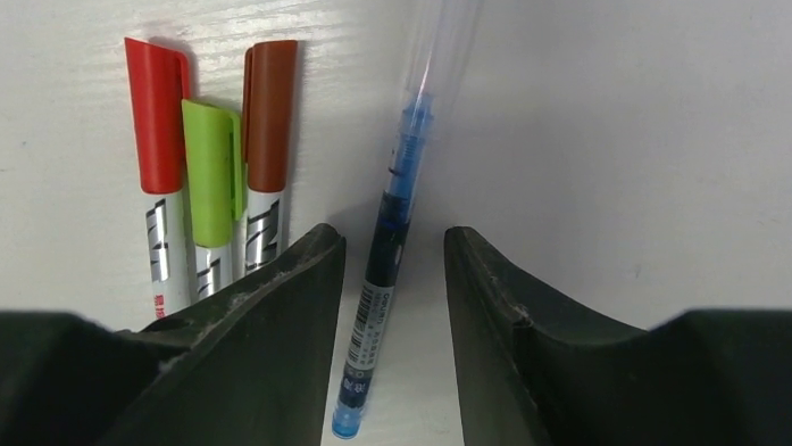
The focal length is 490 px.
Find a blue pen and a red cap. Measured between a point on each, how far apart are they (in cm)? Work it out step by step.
Blue pen: at (449, 6), depth: about 13.6 cm
Red cap: at (158, 67), depth: about 12.8 cm
Difference in the image plane: about 8.0 cm
Depth difference = 13.6 - 12.8 = 0.8 cm
Total distance = sqrt(difference in the image plane^2 + depth difference^2) = sqrt(8.0^2 + 0.8^2) = 8.0 cm
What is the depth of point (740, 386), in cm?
3.0
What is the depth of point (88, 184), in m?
0.14
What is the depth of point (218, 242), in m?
0.14
